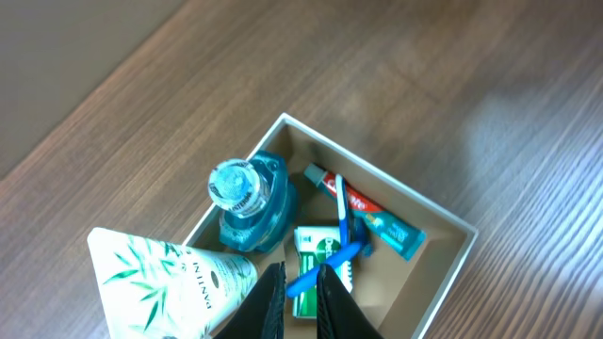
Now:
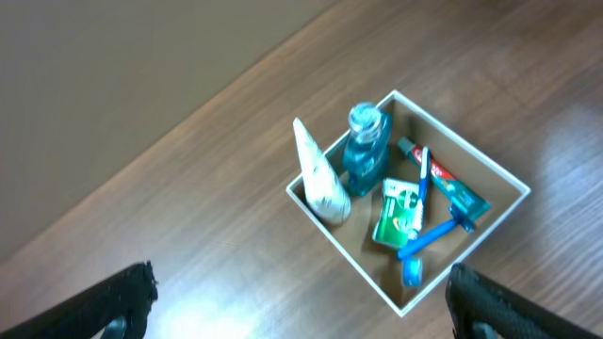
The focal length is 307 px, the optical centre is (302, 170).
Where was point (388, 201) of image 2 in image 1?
[305, 259]
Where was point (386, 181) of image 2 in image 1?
[298, 230]
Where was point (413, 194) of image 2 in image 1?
[334, 242]
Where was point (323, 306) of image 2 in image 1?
out of view
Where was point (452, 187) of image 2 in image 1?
[380, 222]
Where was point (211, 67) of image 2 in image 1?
[19, 100]
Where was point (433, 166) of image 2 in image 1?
[353, 198]
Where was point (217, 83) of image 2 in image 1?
[41, 120]
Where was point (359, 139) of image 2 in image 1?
[239, 215]
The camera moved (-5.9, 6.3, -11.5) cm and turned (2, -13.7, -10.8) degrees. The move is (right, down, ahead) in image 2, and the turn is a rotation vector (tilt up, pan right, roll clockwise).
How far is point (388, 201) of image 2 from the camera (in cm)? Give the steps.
Same point in image 1: (305, 259)
Lens distortion: small
With the camera's turn undone = (305, 259) rotated by (-2, 13.7, 10.8) degrees = (361, 279)
Shift in y = 279 - 201 = 78 px
Pixels from centre = 279 - 170 = 109 px
Depth = (focal length · move down - pixels from centre · move ahead) / shift = (307 · 6.3 - 109 · (-11.5)) / 78 = (1934.1 - (-1253.5)) / 78 = 3187.6 / 78 = 40.9 cm
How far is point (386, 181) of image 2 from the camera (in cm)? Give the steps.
Same point in image 1: (298, 230)
Lens distortion: small
With the camera's turn undone = (298, 230) rotated by (-2, 13.7, 10.8) degrees = (360, 248)
Shift in y = 248 - 181 = 67 px
Pixels from centre = 248 - 170 = 78 px
Depth = (focal length · move down - pixels from centre · move ahead) / shift = (307 · 6.3 - 78 · (-11.5)) / 67 = (1934.1 - (-897)) / 67 = 2831.1 / 67 = 42.3 cm
